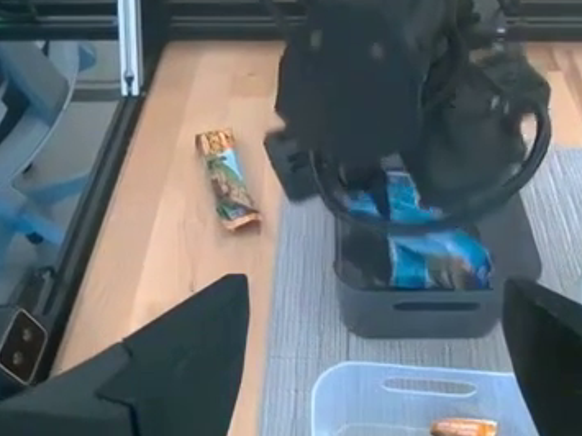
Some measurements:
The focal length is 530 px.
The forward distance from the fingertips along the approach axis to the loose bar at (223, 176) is 15.1 inches.
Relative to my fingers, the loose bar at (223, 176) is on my left.
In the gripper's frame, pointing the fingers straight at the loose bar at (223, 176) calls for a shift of 4.2 inches to the left and 3.3 inches down.
